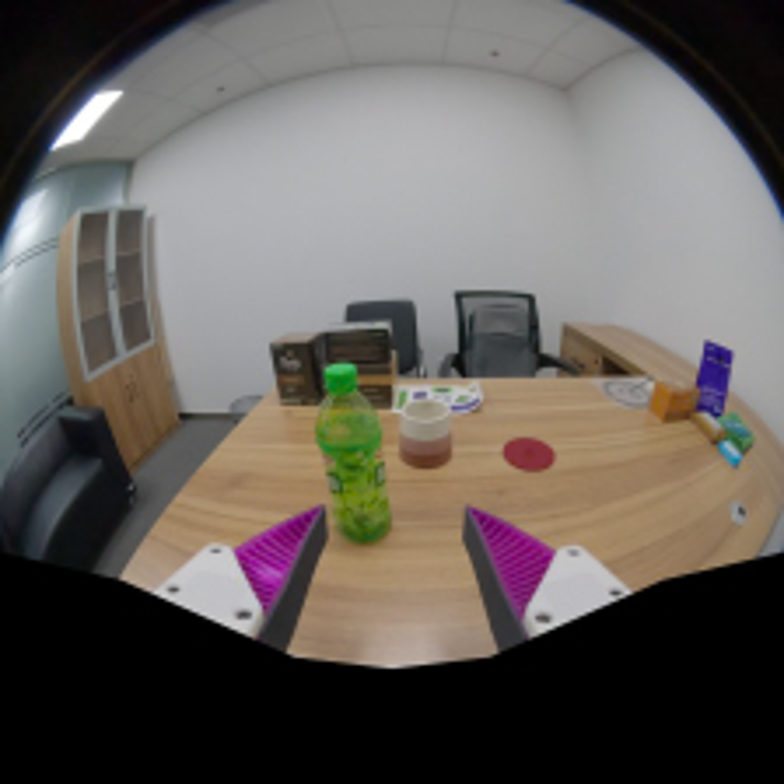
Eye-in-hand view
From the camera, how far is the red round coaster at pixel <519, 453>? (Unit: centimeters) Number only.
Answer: 45.4
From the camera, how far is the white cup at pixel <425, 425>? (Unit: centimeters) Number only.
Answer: 42.0
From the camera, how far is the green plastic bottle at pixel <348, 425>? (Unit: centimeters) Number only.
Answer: 26.7
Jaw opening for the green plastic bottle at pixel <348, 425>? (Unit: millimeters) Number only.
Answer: 53
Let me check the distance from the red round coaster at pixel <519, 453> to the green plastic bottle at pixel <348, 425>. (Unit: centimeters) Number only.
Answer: 31.4
